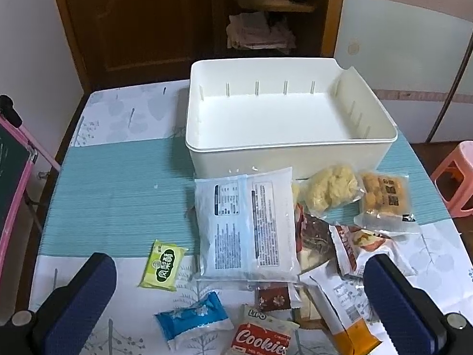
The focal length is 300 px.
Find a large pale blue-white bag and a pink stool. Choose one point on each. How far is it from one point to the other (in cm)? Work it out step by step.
Large pale blue-white bag: pixel (246, 226), depth ≈ 35.0 cm
Pink stool: pixel (466, 178), depth ≈ 98.4 cm
Offset in the image plane ≈ 98.3 cm
Depth offset = 98.4 - 35.0 = 63.4 cm
Straight-line distance = √(offset in the image plane² + depth offset²) = √(98.3² + 63.4²) = 117.0 cm
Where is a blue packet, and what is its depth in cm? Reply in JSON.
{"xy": [193, 320], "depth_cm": 29.8}
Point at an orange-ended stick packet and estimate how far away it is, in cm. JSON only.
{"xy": [349, 327], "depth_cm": 28.3}
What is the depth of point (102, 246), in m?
0.383
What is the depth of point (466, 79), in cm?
112.7
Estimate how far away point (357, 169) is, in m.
0.444
